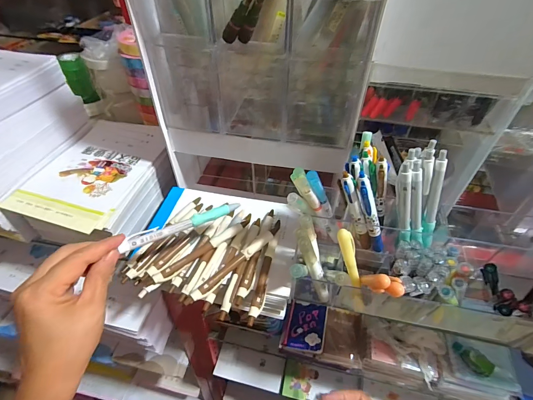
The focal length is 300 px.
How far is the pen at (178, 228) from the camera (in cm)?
32.6
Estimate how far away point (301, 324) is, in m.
0.505
